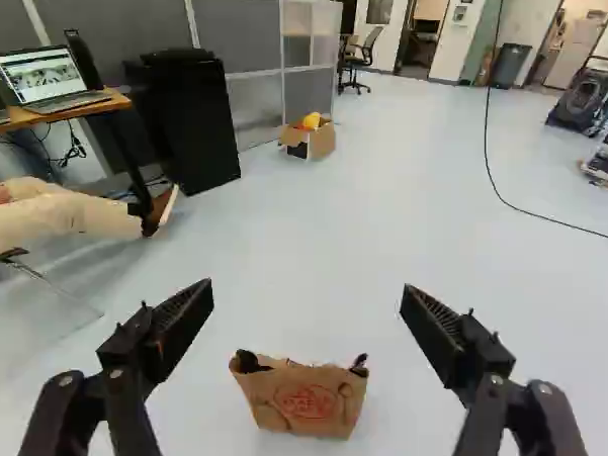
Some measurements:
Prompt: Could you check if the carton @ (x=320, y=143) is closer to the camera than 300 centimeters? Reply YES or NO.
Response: YES

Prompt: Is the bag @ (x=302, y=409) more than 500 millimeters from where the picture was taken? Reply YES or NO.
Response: YES

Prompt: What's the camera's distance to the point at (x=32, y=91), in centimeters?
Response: 83.0 centimeters

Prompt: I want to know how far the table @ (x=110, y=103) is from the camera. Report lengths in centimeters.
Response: 87.6 centimeters

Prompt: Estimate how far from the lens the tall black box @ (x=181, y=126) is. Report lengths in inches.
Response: 54.1 inches

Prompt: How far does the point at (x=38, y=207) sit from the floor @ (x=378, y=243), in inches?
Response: 57.1 inches

